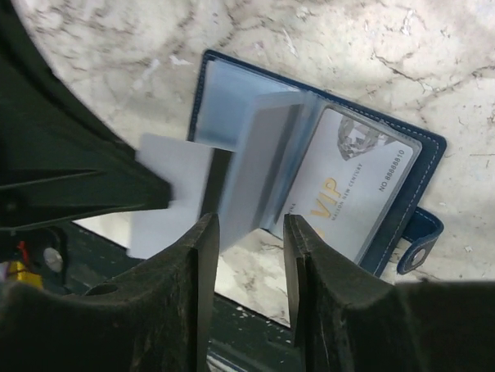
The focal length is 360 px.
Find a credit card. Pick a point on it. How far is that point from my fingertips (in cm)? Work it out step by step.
Where the fingertips would meet: pixel (252, 221), depth ≈ 14.9 cm
Credit card: pixel (361, 155), depth ≈ 19.5 cm
Forward = object depth - fingertip depth = 19.5 - 14.9 = 4.6 cm
Right of the fingertips ≈ 5.8 cm
Down from the fingertips ≈ -3.1 cm
Total distance = √(forward² + right² + down²) = √(4.6² + 5.8² + (-3.1)²) = 8.0 cm
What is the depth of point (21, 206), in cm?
17.1
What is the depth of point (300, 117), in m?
0.21
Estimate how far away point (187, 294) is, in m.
0.09
